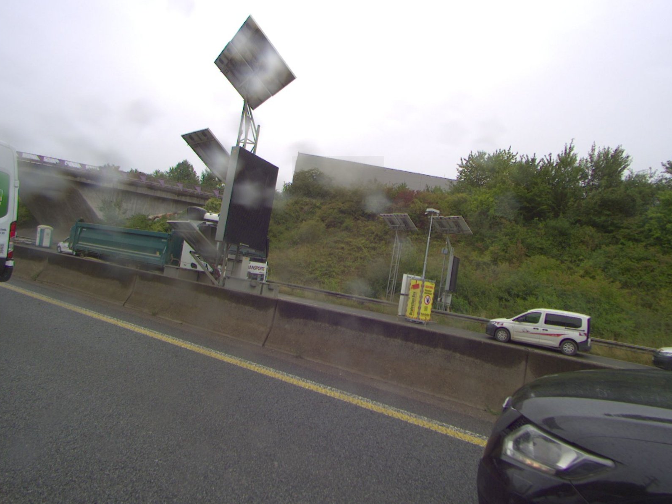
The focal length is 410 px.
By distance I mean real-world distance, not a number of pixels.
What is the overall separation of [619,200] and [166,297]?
3273 centimetres

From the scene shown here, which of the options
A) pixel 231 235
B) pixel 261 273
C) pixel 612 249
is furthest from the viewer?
pixel 612 249

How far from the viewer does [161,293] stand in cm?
868

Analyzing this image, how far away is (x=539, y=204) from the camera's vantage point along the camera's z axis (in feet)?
110

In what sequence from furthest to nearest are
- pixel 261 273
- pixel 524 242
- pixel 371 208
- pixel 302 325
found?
pixel 371 208
pixel 524 242
pixel 261 273
pixel 302 325

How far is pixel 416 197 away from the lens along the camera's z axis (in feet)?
136

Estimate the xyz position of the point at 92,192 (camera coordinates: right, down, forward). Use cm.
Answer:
(-3021, -712, 5241)

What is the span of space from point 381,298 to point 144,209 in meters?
37.5

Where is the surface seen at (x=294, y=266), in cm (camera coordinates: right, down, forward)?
(-364, 119, 3619)

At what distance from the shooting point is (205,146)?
1043 centimetres

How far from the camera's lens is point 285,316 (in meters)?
7.00

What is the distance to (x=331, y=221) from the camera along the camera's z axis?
43129 millimetres

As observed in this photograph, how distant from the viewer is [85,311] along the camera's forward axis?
787 cm

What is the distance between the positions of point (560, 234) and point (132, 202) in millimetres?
47920

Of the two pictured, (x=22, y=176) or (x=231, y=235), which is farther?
(x=231, y=235)

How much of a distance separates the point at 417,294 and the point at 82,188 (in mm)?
47889

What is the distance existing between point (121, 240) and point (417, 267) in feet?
66.1

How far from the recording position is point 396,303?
25053 millimetres

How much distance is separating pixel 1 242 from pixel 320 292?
21.6m

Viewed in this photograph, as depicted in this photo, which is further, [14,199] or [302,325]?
[14,199]

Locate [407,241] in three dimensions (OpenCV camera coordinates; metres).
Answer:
(5.61, -0.81, 32.26)

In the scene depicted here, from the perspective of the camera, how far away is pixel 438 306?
2608 cm

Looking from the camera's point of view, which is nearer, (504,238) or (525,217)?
(504,238)
